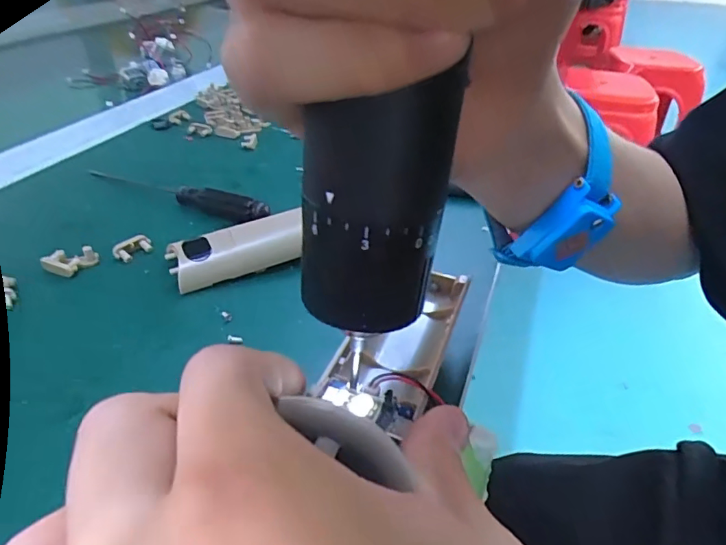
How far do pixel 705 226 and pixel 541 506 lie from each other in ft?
0.58

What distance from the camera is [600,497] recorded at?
0.28m

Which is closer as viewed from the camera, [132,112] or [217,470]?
[217,470]

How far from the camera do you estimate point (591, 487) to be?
0.29 metres

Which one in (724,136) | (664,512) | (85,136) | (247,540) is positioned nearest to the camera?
(247,540)

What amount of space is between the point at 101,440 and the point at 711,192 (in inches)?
10.58

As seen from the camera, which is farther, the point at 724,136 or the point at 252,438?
the point at 724,136

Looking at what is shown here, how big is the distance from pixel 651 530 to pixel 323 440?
0.752 feet

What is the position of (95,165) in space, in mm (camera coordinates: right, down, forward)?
(-183, -73, 339)

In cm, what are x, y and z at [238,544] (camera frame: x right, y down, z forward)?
(-1.6, 3.6, 6.6)

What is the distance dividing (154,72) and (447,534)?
1.613 feet

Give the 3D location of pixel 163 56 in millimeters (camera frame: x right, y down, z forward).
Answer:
(-201, -218, 502)

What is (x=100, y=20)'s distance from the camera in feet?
2.35

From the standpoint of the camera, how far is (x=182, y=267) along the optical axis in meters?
0.24

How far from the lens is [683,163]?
0.833ft

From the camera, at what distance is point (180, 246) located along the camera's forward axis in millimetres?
247

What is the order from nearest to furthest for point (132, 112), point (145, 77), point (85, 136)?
point (85, 136) → point (132, 112) → point (145, 77)

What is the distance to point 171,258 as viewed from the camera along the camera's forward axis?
248 mm

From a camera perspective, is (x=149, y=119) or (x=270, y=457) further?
(x=149, y=119)

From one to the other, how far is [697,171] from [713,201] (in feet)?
0.06

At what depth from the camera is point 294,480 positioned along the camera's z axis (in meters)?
0.07

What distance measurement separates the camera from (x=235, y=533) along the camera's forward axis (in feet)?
0.22

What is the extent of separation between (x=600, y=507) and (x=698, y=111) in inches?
8.69
